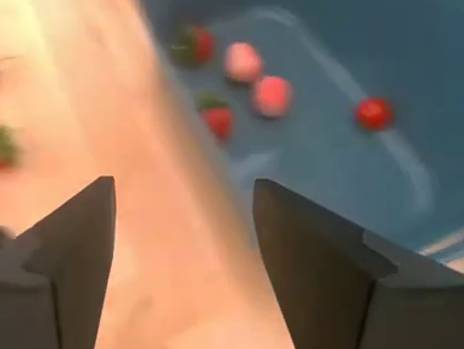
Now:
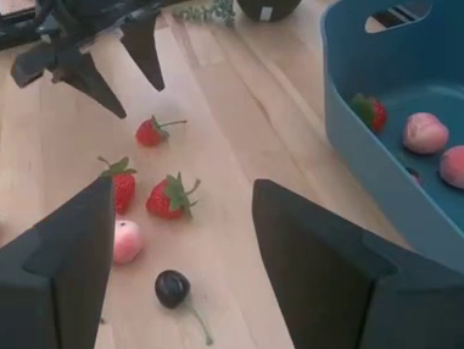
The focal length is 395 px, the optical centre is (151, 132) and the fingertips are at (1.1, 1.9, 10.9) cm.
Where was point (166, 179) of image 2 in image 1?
out of view
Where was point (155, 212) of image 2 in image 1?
out of view
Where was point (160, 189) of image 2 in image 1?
out of view
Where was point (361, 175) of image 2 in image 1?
[179, 109]
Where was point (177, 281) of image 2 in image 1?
out of view
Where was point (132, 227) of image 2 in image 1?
out of view
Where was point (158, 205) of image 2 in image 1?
out of view
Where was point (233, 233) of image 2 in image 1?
[61, 175]
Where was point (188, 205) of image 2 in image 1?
[14, 153]
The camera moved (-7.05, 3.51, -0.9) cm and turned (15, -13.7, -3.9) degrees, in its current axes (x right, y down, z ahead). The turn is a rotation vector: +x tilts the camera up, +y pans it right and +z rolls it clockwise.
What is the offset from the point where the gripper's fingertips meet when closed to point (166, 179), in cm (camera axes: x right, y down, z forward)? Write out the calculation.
Match in image 1: out of view, so can't triangulate
Estimated depth: about 33.6 cm
Right of the camera = (x - centre x) * depth / focal length = (166 - 151) * 33.6 / 395 = 1.3 cm
Down from the camera = (y - centre y) * depth / focal length = (179 - 132) * 33.6 / 395 = 4.0 cm
Offset = (right, down, depth) - fingertips = (1.3, 4.0, 33.6) - (1.1, 1.9, 10.9) = (0.2, 2.1, 22.7) cm
Between the fingers? no
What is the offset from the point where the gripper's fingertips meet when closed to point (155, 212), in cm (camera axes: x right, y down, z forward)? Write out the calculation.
Match in image 1: out of view, so can't triangulate
Estimated depth: about 33.6 cm
Right of the camera = (x - centre x) * depth / focal length = (155 - 151) * 33.6 / 395 = 0.3 cm
Down from the camera = (y - centre y) * depth / focal length = (212 - 132) * 33.6 / 395 = 6.8 cm
Offset = (right, down, depth) - fingertips = (0.3, 6.8, 33.6) - (1.1, 1.9, 10.9) = (-0.8, 4.9, 22.7) cm
Between the fingers? no
